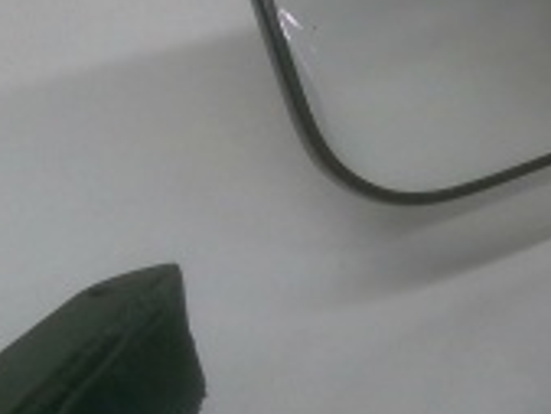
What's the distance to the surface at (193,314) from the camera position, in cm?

About 20.3 centimeters from the camera.

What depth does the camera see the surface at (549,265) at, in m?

The surface at (549,265) sits about 0.195 meters away.

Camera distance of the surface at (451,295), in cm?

Depth: 19.3 centimeters.

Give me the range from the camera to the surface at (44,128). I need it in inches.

About 11.0 inches.

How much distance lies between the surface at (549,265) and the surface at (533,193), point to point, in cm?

Best guess: 3.1 centimeters.

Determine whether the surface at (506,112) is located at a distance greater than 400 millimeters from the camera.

No

